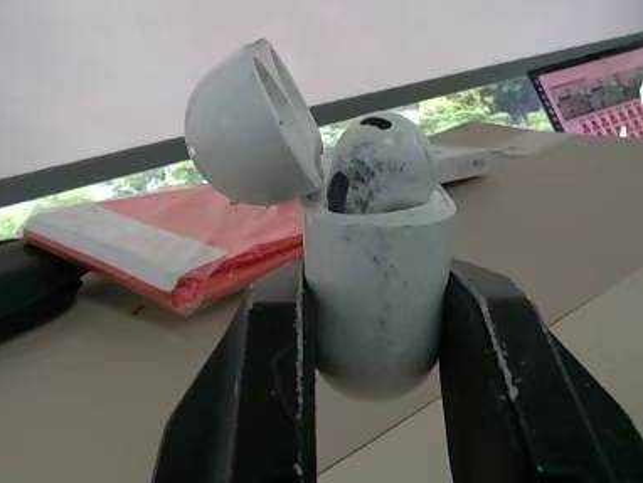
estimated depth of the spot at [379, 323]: 8.4 cm
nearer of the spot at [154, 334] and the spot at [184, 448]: the spot at [184, 448]
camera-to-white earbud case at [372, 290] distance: 8.2 cm
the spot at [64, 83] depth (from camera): 69.0 cm
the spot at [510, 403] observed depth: 6.5 cm
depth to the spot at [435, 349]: 9.0 cm
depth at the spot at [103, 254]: 41.1 cm
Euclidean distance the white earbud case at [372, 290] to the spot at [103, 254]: 35.8 cm
